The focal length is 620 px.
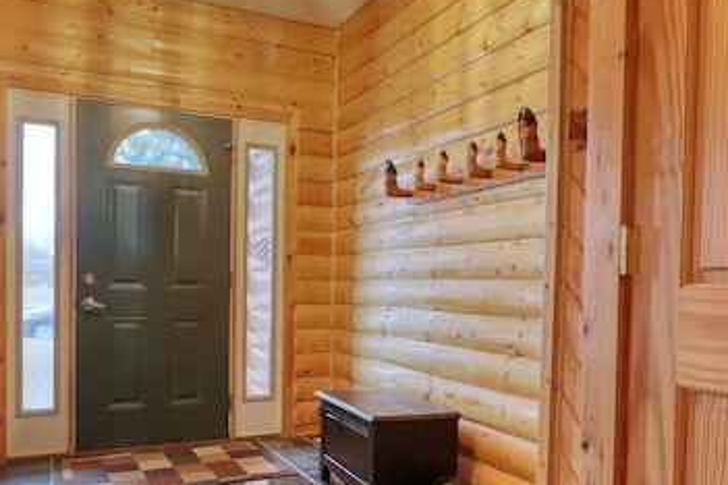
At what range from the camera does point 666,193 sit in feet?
3.80

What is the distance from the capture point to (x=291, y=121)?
4236 millimetres

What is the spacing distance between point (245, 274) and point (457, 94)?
5.79 ft

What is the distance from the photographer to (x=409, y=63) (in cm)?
364

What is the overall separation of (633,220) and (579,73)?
0.34 m

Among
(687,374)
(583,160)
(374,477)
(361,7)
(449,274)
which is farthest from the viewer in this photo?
(361,7)

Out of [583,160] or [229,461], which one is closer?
[583,160]

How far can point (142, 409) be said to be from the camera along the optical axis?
3621 mm

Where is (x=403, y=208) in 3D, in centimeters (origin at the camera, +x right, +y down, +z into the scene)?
(22, -18, 360)

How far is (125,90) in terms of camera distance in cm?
374

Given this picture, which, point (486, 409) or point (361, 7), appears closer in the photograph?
point (486, 409)

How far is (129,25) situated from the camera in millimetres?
3815

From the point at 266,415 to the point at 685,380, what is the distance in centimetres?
326

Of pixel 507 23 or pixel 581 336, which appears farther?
pixel 507 23

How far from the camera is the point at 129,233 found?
368cm

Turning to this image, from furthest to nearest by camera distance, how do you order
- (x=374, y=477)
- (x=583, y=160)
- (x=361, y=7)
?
(x=361, y=7)
(x=374, y=477)
(x=583, y=160)

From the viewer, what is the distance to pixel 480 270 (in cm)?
294

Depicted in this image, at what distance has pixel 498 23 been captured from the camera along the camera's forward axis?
2935mm

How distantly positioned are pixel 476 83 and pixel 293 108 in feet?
5.11

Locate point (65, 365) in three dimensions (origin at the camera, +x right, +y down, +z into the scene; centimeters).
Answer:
(-175, 72, 345)

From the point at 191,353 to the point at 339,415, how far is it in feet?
4.31

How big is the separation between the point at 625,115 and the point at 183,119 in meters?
3.16

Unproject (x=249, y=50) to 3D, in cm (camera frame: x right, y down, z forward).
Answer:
(-75, -122, 416)
